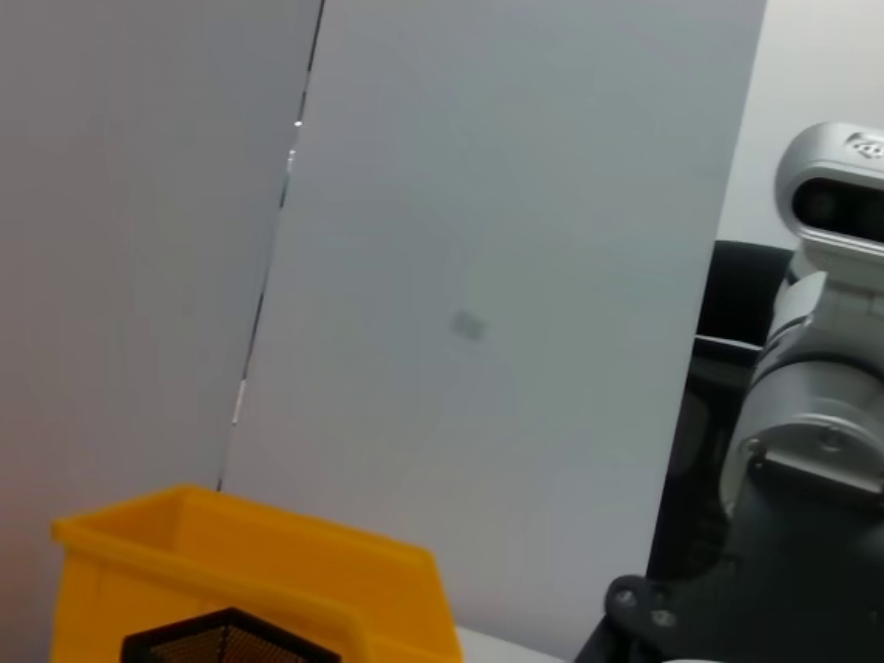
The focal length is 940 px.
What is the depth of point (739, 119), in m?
0.833
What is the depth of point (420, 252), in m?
0.863
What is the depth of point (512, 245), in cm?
85.2
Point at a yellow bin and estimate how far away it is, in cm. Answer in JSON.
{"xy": [250, 578], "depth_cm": 49.2}
